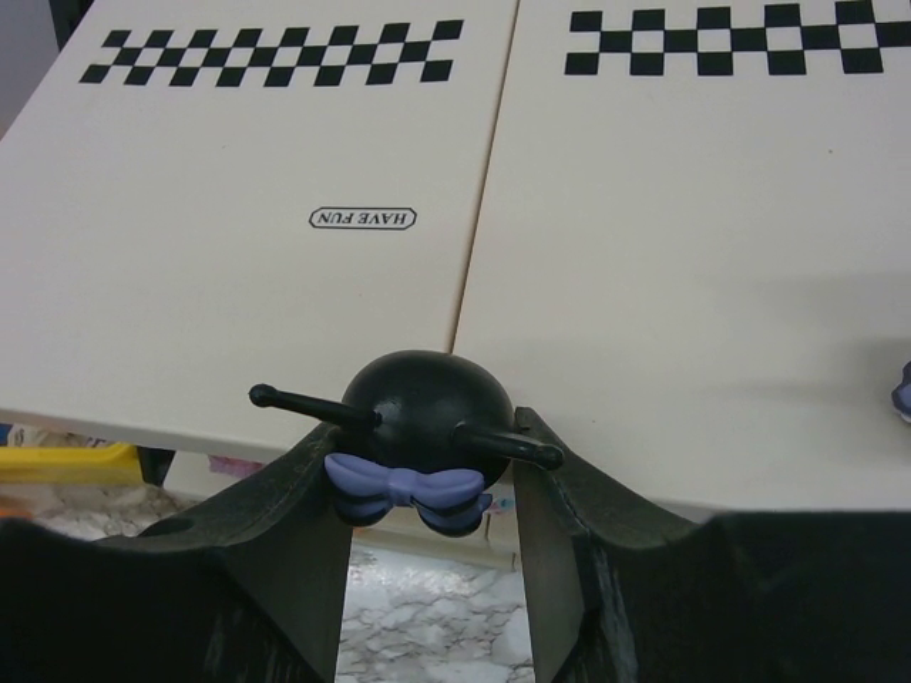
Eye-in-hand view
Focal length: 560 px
(1) Is the separation between the dark purple figurine at pixel (424, 440) and the tool tip below 2 centimetres?
Solution: no
